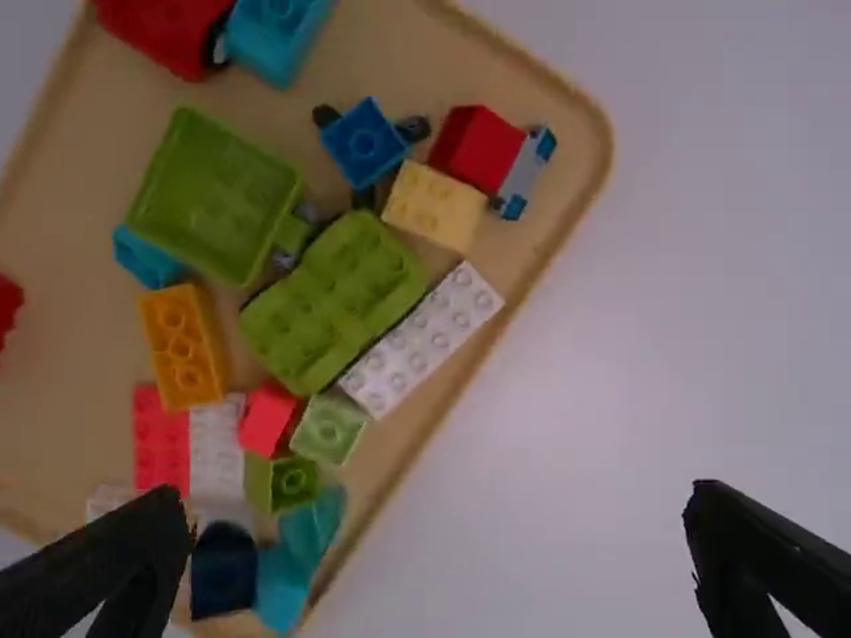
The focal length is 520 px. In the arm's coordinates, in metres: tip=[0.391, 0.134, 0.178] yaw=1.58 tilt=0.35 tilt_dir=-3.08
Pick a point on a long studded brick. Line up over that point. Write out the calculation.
Long studded brick: pixel (418, 339)
Where the gripper would land: (445, 352)
Offset right in the picture: about -0.015 m
Offset up in the picture: about 0.006 m
Picture right, in the arm's axes = (cos(yaw), sin(yaw)) = (cos(1.58), sin(1.58)) = (-0.009, 1.000)
Picture up, in the arm's axes = (-sin(yaw), cos(yaw)) = (-1.000, -0.009)
Move = offset right * picture right + offset up * picture up = -0.015 * (-0.009, 1.000) + 0.006 * (-1.000, -0.009) = (-0.006, -0.015) m
New position = tip + move = (0.391, 0.134) + (-0.006, -0.015) = (0.385, 0.119) m
Length of the move = sqrt((-0.006)^2 + (-0.015)^2) = 0.016 m
Already lined up (within 0.02 m)? 0.016 < 0.02, so yes
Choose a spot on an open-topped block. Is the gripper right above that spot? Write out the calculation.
Open-topped block: pixel (214, 197)
Where the gripper would land: (445, 352)
Offset right in the picture: about -0.107 m
Offset up in the picture: about 0.079 m
Picture right, in the arm's axes = (cos(yaw), sin(yaw)) = (cos(1.58), sin(1.58)) = (-0.009, 1.000)
Picture up, in the arm's axes = (-sin(yaw), cos(yaw)) = (-1.000, -0.009)
Move = offset right * picture right + offset up * picture up = -0.107 * (-0.009, 1.000) + 0.079 * (-1.000, -0.009) = (-0.078, -0.108) m
New position = tip + move = (0.391, 0.134) + (-0.078, -0.108) = (0.313, 0.026) m
Length of the move = sqrt((-0.078)^2 + (-0.108)^2) = 0.133 m
Lined up (within 0.02 m)? 0.133 >= 0.02, so no
